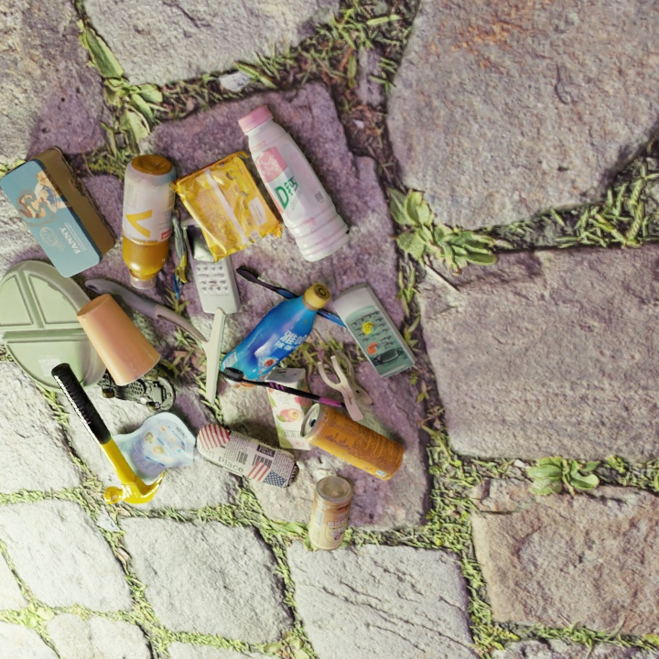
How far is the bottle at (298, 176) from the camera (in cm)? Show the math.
Edges: (251, 111), (331, 254)
Physical size ≈ 20.4 cm
Size in pixels = √((331 - 251)² + (254 - 111)²) = 164 px
Focal length ≈ 840 px
Depth = focal length × physical size / size in pixels = 840 × 20.4 / 164 = 104.5 cm
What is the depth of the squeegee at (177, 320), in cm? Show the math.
Edges: (87, 279), (216, 401)
Physical size ≈ 26.3 cm
Size in pixels = √((216 - 87)² + (401 - 279)²) = 178 px
Depth = focal length × physical size / size in pixels = 840 × 26.3 / 178 = 124.1 cm
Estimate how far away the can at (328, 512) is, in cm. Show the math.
Edges: (336, 475), (322, 550)
Physical size ≈ 12.0 cm
Size in pixels = √((336 - 322)² + (550 - 475)²) = 76 px
Depth = focal length × physical size / size in pixels = 840 × 12.0 / 76 = 132.6 cm
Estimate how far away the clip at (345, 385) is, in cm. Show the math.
Edges: (318, 363), (363, 419)
Physical size ≈ 10.1 cm
Size in pixels = √((363 - 318)² + (419 - 363)²) = 72 px
Depth = focal length × physical size / size in pixels = 840 × 10.1 / 72 = 117.8 cm
